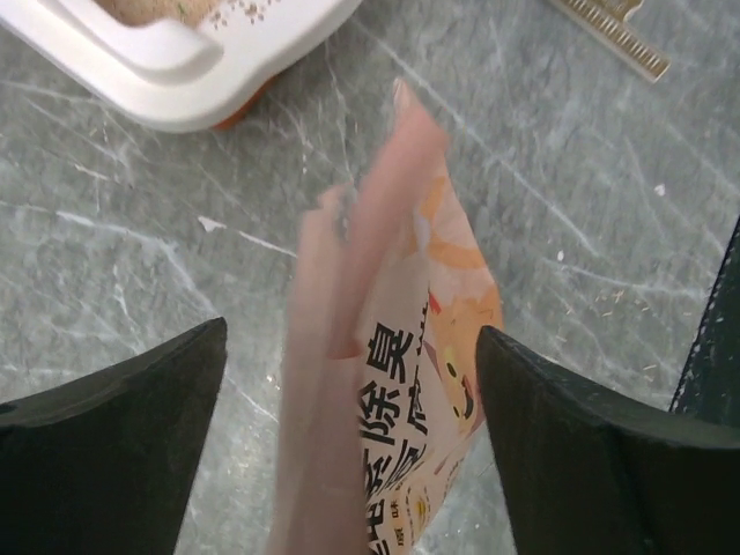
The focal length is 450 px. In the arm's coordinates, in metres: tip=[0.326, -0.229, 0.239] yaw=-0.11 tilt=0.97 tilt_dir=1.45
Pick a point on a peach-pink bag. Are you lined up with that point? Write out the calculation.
Peach-pink bag: at (391, 303)
Where the gripper would land, going straight down: (353, 331)
Gap right in the picture: about 0.017 m
Gap up in the picture: about 0.012 m
Picture right, in the arm's axes = (cos(yaw), sin(yaw)) = (cos(-0.11), sin(-0.11)) = (0.994, -0.110)
Picture up, in the arm's axes = (-sin(yaw), cos(yaw)) = (0.110, 0.994)
Move = gap right * picture right + gap up * picture up = 0.017 * (0.994, -0.110) + 0.012 * (0.110, 0.994) = (0.018, 0.010) m
Target = tip + move = (0.326, -0.229) + (0.018, 0.010) = (0.344, -0.219) m
Distance to move = sqrt(0.018^2 + 0.010^2) = 0.021 m
Lined up (within 0.02 m)? 0.021 >= 0.02, so no
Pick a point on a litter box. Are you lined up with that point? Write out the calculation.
Litter box: at (180, 78)
Where the gripper would land, going straight down: (353, 331)
Gap right in the picture: about -0.103 m
Gap up in the picture: about 0.143 m
Picture right, in the arm's axes = (cos(yaw), sin(yaw)) = (cos(-0.11), sin(-0.11)) = (0.994, -0.110)
Picture up, in the arm's axes = (-sin(yaw), cos(yaw)) = (0.110, 0.994)
Move = gap right * picture right + gap up * picture up = -0.103 * (0.994, -0.110) + 0.143 * (0.110, 0.994) = (-0.087, 0.153) m
Target = tip + move = (0.326, -0.229) + (-0.087, 0.153) = (0.239, -0.076) m
Distance to move = sqrt((-0.087)^2 + 0.153^2) = 0.176 m
Lined up (within 0.02 m)? 0.176 >= 0.02, so no
